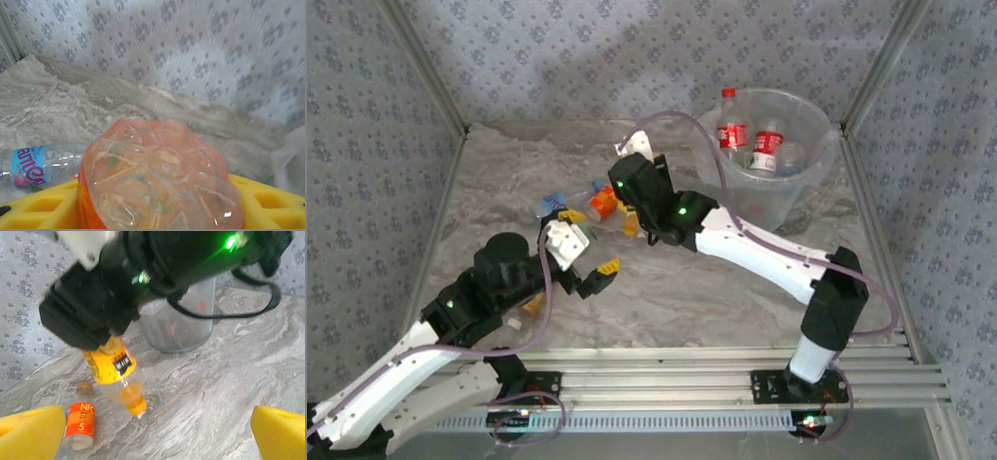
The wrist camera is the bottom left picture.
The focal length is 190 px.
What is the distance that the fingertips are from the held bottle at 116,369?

About 15 cm

